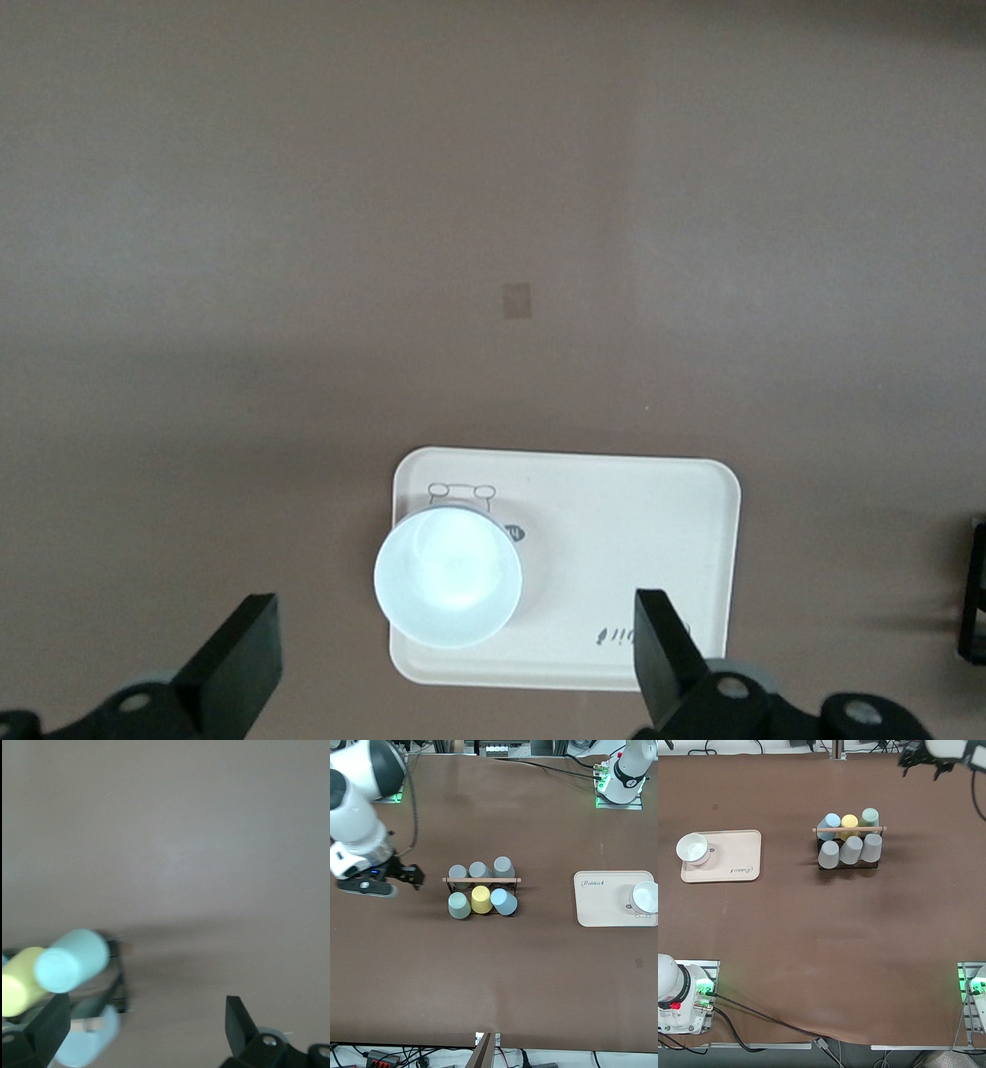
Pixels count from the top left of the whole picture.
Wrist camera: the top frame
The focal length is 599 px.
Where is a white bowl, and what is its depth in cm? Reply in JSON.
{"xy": [447, 579], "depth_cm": 52.1}
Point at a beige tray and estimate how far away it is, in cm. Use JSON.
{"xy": [647, 526], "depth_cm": 53.4}
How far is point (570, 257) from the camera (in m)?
0.509
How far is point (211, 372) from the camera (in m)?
0.515
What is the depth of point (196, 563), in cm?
53.4
